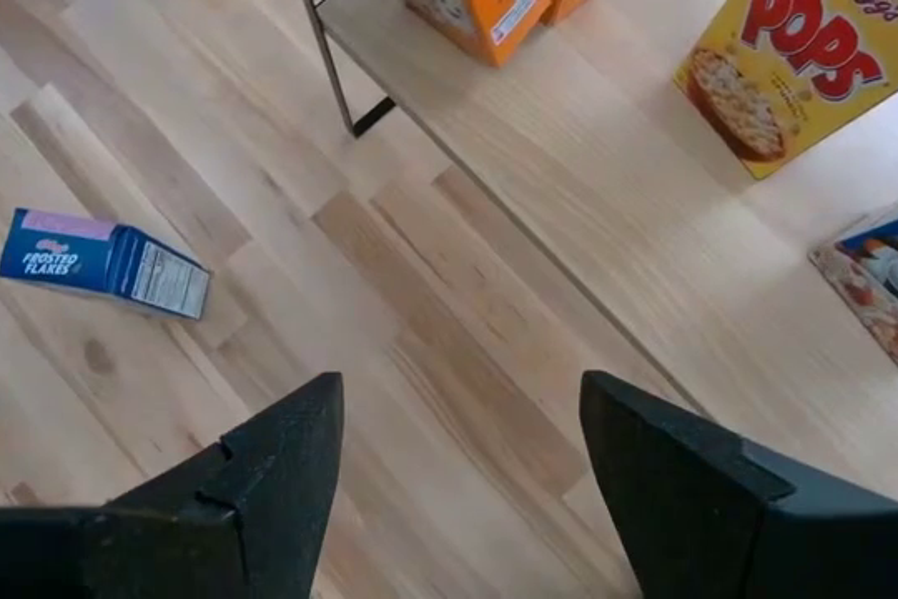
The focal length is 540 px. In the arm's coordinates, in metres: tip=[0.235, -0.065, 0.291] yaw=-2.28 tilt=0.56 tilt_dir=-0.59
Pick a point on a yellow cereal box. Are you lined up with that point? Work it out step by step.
Yellow cereal box: at (797, 64)
Going straight down, the gripper lands at: (460, 402)
Offset right in the image ≈ 0.136 m
Offset up in the image ≈ 0.134 m
Image right, in the arm's axes = (cos(yaw), sin(yaw)) = (cos(-2.28), sin(-2.28)) = (-0.651, -0.759)
Image up, in the arm's axes = (-sin(yaw), cos(yaw)) = (0.759, -0.651)
Move = offset right × image right + offset up × image up = 0.136 × (-0.651, -0.759) + 0.134 × (0.759, -0.651) = (0.013, -0.190) m
Goal = tip + move = (0.235, -0.065) + (0.013, -0.190) = (0.248, -0.255) m
Distance to move = √(0.013² + (-0.190)²) = 0.190 m
Lined up (within 0.02 m)? 0.190 ≥ 0.02, so no
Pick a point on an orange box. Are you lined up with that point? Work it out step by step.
Orange box: at (486, 25)
Going straight down, the gripper lands at: (460, 402)
Offset right in the image ≈ 0.012 m
Offset up in the image ≈ 0.169 m
Image right, in the arm's axes = (cos(yaw), sin(yaw)) = (cos(-2.28), sin(-2.28)) = (-0.651, -0.759)
Image up, in the arm's axes = (-sin(yaw), cos(yaw)) = (0.759, -0.651)
Move = offset right × image right + offset up × image up = 0.012 × (-0.651, -0.759) + 0.169 × (0.759, -0.651) = (0.120, -0.119) m
Goal = tip + move = (0.235, -0.065) + (0.120, -0.119) = (0.355, -0.184) m
Distance to move = √(0.120² + (-0.119)²) = 0.169 m
Lined up (within 0.02 m)? 0.169 ≥ 0.02, so no
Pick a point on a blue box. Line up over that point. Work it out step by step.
Blue box: at (72, 252)
Going straight down, the gripper lands at: (460, 402)
Offset right in the image ≈ -0.222 m
Offset up in the image ≈ 0.082 m
Image right, in the arm's axes = (cos(yaw), sin(yaw)) = (cos(-2.28), sin(-2.28)) = (-0.651, -0.759)
Image up, in the arm's axes = (-sin(yaw), cos(yaw)) = (0.759, -0.651)
Move = offset right × image right + offset up × image up = -0.222 × (-0.651, -0.759) + 0.082 × (0.759, -0.651) = (0.207, 0.115) m
Goal = tip + move = (0.235, -0.065) + (0.207, 0.115) = (0.442, 0.050) m
Distance to move = √(0.207² + 0.115²) = 0.237 m
Lined up to begin with (within 0.02 m)? 0.237 ≥ 0.02, so no
